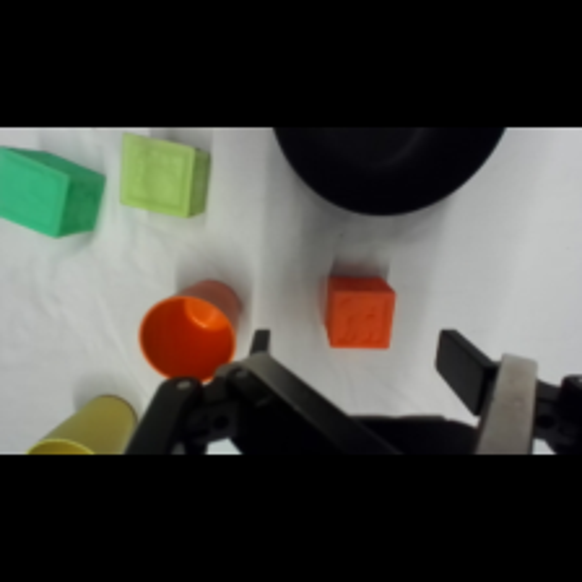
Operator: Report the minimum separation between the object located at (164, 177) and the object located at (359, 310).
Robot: ~130 millimetres.
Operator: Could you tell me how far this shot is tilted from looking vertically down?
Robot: ~16 degrees.
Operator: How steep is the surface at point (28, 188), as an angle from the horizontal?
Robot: ~2 degrees.
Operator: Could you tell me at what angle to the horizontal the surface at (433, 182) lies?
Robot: ~68 degrees.
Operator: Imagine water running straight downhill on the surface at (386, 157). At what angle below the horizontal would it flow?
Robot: ~3 degrees.
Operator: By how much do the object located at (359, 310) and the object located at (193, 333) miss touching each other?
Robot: ~79 millimetres.
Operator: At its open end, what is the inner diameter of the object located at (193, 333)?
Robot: ~74 millimetres.
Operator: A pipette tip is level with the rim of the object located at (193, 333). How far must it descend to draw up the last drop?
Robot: ~75 millimetres.
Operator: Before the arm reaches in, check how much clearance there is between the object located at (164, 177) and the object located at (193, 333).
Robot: ~56 millimetres.
